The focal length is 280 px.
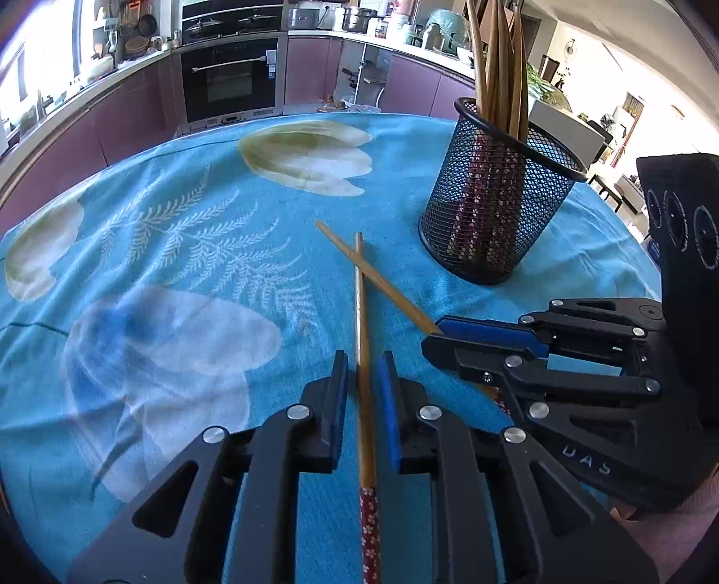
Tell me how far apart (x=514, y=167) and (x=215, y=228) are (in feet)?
0.612

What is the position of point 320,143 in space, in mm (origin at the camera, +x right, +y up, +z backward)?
(-41, 143, -242)

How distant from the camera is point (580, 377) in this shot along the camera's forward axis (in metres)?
0.074

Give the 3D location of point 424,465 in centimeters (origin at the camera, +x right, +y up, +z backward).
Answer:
(1.7, -4.8, -6.4)

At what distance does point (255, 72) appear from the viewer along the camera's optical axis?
1.539 metres

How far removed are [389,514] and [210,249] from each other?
0.179m

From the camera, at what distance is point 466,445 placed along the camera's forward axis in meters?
0.062

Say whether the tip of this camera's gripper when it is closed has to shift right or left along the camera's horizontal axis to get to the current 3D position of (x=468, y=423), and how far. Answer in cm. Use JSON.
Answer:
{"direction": "right", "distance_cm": 5.4}

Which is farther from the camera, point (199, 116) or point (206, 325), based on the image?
point (199, 116)

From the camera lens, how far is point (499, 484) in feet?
0.182

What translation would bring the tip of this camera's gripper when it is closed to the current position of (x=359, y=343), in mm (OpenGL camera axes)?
(-1, 8, -6)

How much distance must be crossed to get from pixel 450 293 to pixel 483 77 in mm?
151

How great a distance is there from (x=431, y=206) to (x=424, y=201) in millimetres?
37

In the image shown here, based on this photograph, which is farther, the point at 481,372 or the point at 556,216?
the point at 556,216

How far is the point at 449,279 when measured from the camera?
0.174 meters

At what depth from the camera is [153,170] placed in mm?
180

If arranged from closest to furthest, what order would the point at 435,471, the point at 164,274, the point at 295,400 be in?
the point at 435,471, the point at 295,400, the point at 164,274

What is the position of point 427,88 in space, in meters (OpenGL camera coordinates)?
(0.259, 0.805, -0.865)

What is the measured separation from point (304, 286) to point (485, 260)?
0.374ft

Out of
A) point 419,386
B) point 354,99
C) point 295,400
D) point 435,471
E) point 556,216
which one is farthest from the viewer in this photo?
point 354,99

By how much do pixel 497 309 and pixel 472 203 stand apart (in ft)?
0.229

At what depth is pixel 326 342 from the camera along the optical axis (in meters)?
0.137

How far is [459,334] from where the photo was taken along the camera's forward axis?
0.134 m

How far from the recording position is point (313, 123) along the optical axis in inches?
9.84

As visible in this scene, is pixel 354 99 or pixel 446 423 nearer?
pixel 446 423

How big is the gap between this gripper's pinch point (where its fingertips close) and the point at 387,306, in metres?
0.038

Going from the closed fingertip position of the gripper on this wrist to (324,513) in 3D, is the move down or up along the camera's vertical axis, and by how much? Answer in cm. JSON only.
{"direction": "down", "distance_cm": 6.0}
